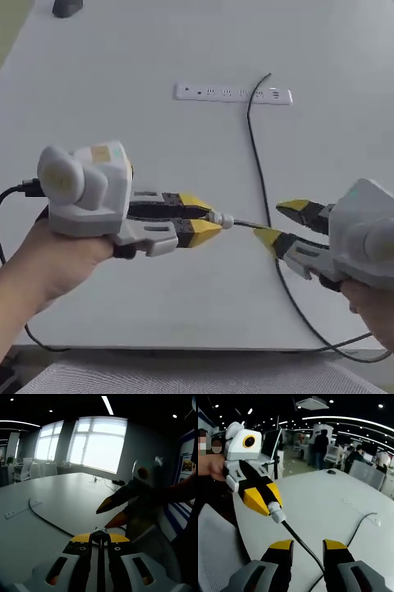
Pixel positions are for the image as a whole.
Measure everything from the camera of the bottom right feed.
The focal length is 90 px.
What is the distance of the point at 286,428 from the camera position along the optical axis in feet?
14.838

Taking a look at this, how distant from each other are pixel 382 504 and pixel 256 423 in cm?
567.8

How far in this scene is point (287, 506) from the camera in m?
0.469

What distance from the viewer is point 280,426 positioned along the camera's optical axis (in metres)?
4.491

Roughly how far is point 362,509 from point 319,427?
5387 millimetres

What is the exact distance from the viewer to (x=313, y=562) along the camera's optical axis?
0.805ft

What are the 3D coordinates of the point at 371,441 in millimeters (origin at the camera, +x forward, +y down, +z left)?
(2947, -2673, -3640)

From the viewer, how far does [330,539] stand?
32.2 centimetres

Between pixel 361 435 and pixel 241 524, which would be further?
pixel 361 435

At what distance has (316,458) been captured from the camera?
3.109 metres

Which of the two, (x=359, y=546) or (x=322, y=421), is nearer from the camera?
(x=359, y=546)

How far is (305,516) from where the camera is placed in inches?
16.67

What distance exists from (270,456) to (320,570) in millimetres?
712

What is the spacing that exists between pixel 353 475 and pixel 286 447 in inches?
180.24

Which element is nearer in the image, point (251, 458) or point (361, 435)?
point (251, 458)

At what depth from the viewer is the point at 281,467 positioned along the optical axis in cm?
210.9

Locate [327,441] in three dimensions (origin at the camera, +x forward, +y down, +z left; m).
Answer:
(2.593, -1.699, -0.987)

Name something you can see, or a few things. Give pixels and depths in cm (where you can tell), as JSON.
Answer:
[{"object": "gland", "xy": [275, 512], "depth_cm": 12.1}, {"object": "cable", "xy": [300, 542]}]
